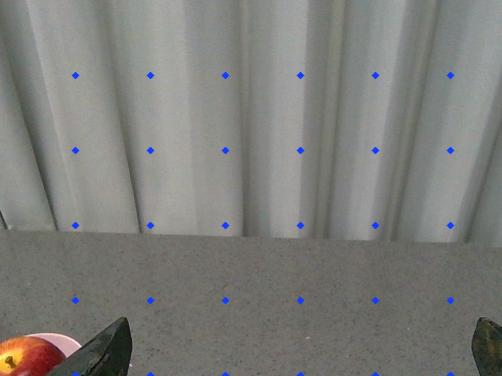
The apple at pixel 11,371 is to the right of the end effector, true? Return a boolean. False
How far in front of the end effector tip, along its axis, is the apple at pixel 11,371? 0.165 m
